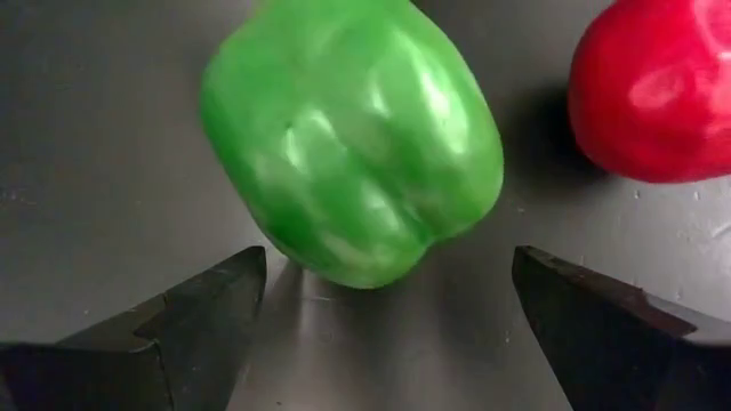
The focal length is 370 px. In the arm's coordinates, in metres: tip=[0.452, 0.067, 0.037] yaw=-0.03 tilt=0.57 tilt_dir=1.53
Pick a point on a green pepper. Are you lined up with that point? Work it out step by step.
Green pepper: at (348, 125)
Going straight down, the gripper lands at: (399, 266)
Gap right in the image ≈ -0.014 m
Gap up in the image ≈ 0.028 m
Image right, in the arm's axes = (cos(yaw), sin(yaw)) = (cos(-0.03), sin(-0.03)) = (1.000, -0.030)
Image up, in the arm's axes = (-sin(yaw), cos(yaw)) = (0.030, 1.000)
Move = gap right * image right + gap up * image up = -0.014 * (1.000, -0.030) + 0.028 * (0.030, 1.000) = (-0.013, 0.028) m
Goal = tip + move = (0.452, 0.067) + (-0.013, 0.028) = (0.439, 0.095) m
Distance to move = sqrt((-0.013)^2 + 0.028^2) = 0.031 m
Lined up (within 0.02 m)? 0.031 >= 0.02, so no
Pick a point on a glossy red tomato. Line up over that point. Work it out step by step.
Glossy red tomato: at (651, 69)
Going straight down, the gripper lands at: (399, 266)
Gap right in the image ≈ 0.070 m
Gap up in the image ≈ 0.055 m
Image right, in the arm's axes = (cos(yaw), sin(yaw)) = (cos(-0.03), sin(-0.03)) = (1.000, -0.030)
Image up, in the arm's axes = (-sin(yaw), cos(yaw)) = (0.030, 1.000)
Move = gap right * image right + gap up * image up = 0.070 * (1.000, -0.030) + 0.055 * (0.030, 1.000) = (0.072, 0.053) m
Goal = tip + move = (0.452, 0.067) + (0.072, 0.053) = (0.524, 0.120) m
Distance to move = sqrt(0.072^2 + 0.053^2) = 0.089 m
Lined up before the move (within 0.02 m)? 0.089 >= 0.02, so no
